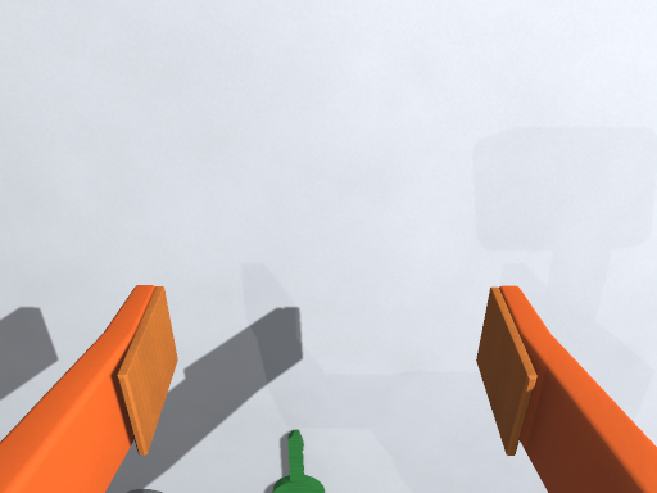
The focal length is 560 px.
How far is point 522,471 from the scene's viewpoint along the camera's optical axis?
0.233 meters

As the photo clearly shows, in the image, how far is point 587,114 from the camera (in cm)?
15.6

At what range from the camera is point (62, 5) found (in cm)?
14.4

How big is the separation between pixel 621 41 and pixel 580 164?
0.035m

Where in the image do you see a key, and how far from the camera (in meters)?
(297, 470), 0.230 meters

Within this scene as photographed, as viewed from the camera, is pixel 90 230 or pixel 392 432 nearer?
pixel 90 230

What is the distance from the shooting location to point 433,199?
17.0cm

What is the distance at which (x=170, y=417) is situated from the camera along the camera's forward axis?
0.220m

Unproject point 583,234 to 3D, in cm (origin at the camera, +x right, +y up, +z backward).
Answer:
(8.0, 0.4, -17.5)

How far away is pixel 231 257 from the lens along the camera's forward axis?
0.182 meters

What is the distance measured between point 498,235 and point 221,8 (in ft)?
0.343

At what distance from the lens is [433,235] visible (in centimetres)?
17.7

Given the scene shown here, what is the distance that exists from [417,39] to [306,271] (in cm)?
7.9

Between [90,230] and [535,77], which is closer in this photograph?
[535,77]

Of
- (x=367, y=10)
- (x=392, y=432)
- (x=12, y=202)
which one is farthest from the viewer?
(x=392, y=432)

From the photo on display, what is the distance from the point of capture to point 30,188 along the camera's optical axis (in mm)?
170

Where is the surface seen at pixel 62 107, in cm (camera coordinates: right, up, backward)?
(-7.5, 3.9, -15.7)

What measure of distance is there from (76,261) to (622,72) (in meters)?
0.173
